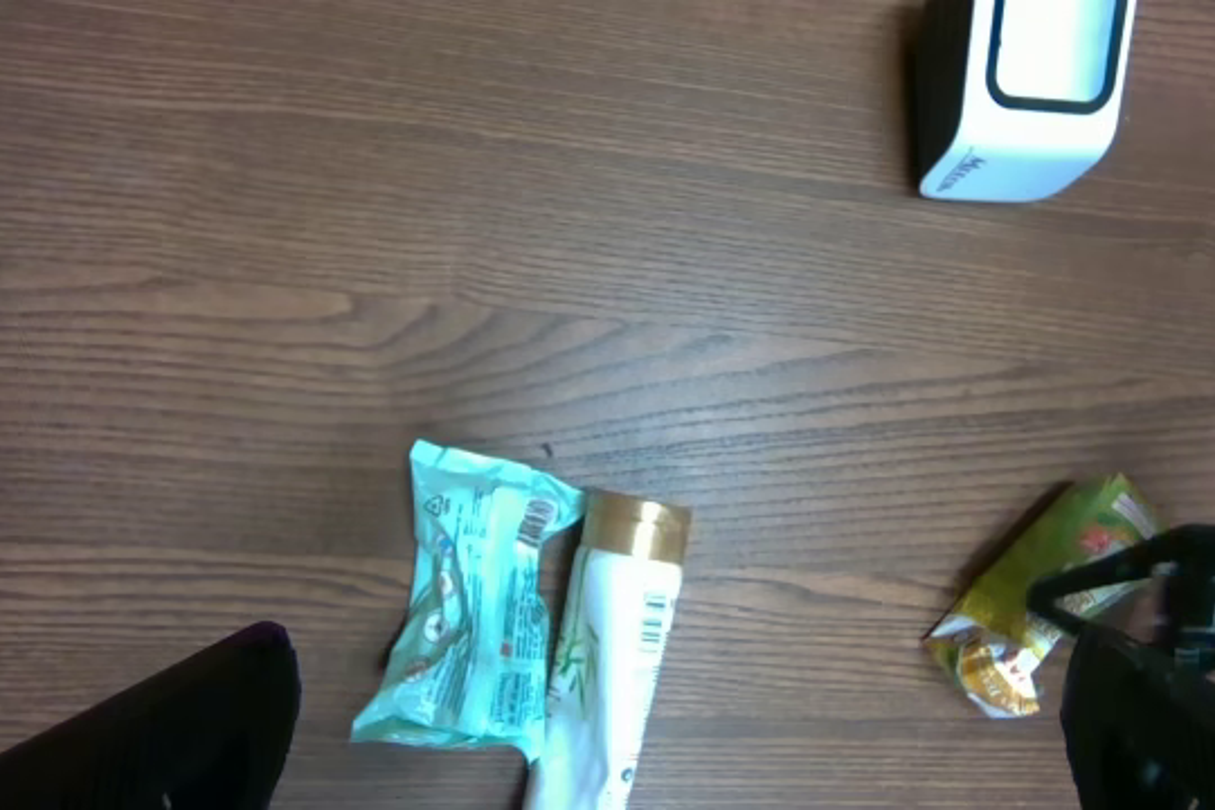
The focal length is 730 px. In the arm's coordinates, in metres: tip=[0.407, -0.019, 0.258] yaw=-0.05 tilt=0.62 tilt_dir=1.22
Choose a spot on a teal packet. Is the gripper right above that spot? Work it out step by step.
Teal packet: pixel (457, 698)
Spot straight below the gripper: (553, 550)
Gap right in the image ≈ -0.039 m
Gap up in the image ≈ -0.060 m
Image right, in the arm's axes = (cos(yaw), sin(yaw)) = (cos(-0.05), sin(-0.05)) = (0.999, -0.050)
Image up, in the arm's axes = (-sin(yaw), cos(yaw)) = (0.050, 0.999)
Move = gap right · image right + gap up · image up = -0.039 · (0.999, -0.050) + (-0.060) · (0.050, 0.999) = (-0.042, -0.058) m
New position = tip + move = (0.407, -0.019) + (-0.042, -0.058) = (0.365, -0.077) m
Distance to move = √((-0.042)² + (-0.058)²) = 0.072 m
Lined up (within 0.02 m)? 0.072 ≥ 0.02, so no
